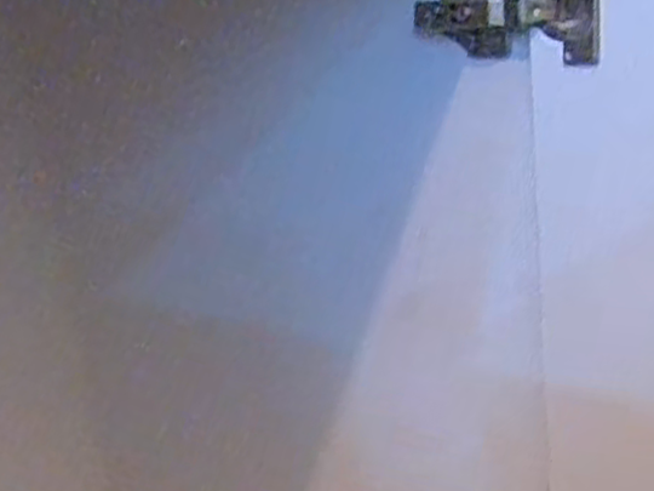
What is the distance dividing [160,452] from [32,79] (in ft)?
0.956

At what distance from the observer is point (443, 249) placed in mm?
644

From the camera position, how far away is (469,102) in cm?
57.7

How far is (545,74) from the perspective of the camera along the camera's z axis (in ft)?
1.771

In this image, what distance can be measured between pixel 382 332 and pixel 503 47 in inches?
9.40

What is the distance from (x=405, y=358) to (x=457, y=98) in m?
0.208

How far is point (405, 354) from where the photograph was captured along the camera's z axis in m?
0.676

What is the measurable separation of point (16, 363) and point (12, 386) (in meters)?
0.018

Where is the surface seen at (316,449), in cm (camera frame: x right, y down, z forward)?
(-0.8, 15.9, 69.4)

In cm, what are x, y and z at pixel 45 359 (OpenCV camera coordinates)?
(-21.0, 8.6, 68.9)

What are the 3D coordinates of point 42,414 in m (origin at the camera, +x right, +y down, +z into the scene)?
(-0.213, 0.127, 0.692)

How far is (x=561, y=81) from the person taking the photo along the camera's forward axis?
1.767ft

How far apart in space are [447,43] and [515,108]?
6.1cm

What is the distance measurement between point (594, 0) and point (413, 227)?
0.203m

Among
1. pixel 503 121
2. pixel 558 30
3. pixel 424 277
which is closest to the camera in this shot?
pixel 558 30

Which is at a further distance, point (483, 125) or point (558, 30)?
point (483, 125)

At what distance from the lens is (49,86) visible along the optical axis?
24.75 inches

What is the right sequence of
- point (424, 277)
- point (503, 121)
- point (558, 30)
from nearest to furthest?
1. point (558, 30)
2. point (503, 121)
3. point (424, 277)

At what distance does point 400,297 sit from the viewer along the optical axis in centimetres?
66.6

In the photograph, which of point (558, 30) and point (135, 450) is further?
point (135, 450)

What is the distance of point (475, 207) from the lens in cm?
62.2

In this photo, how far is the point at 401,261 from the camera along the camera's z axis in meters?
0.655

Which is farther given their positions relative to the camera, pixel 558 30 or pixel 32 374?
pixel 32 374
